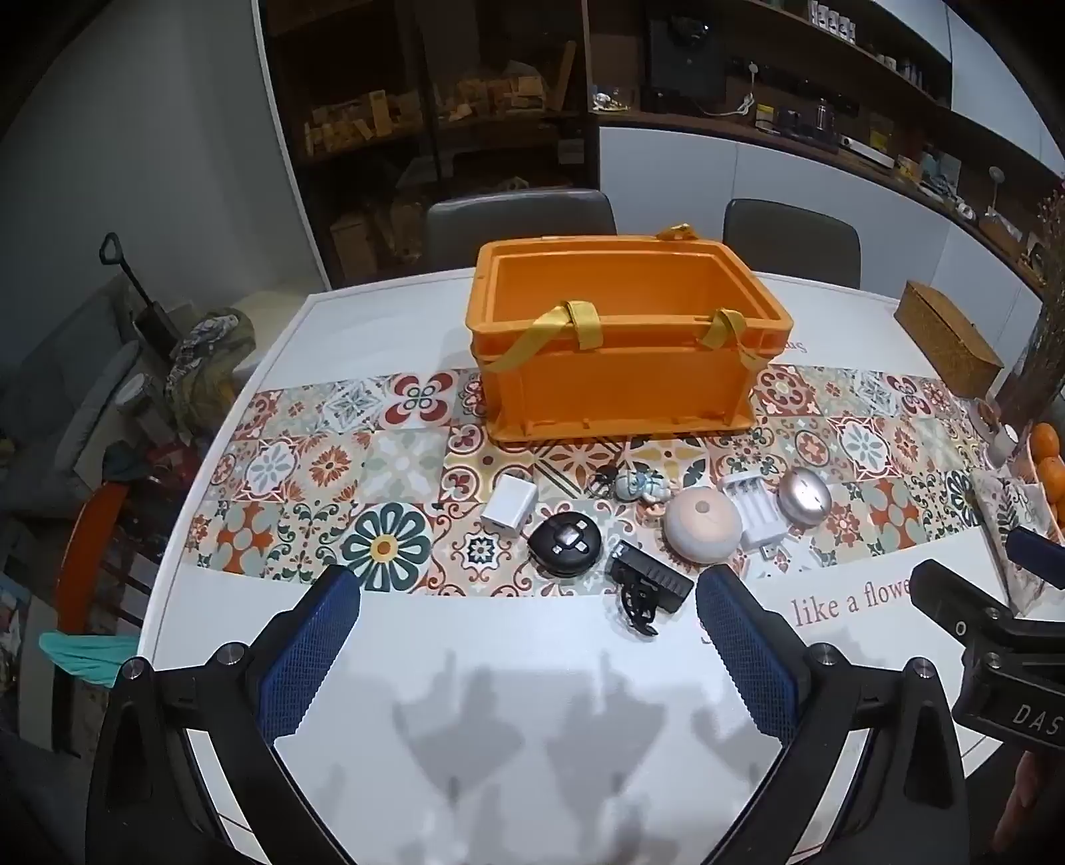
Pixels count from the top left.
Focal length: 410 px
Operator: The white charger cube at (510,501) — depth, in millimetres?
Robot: I'd say 358 millimetres.
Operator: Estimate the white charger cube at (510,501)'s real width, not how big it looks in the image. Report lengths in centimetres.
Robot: Roughly 3.8 centimetres.
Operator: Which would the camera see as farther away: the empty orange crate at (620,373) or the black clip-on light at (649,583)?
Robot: The empty orange crate.
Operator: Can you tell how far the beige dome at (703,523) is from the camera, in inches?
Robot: Estimated at 12.4 inches.
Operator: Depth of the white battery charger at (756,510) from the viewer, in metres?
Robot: The depth is 0.346 metres.
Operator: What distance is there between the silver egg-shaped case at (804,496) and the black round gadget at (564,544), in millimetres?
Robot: 237 millimetres or so.
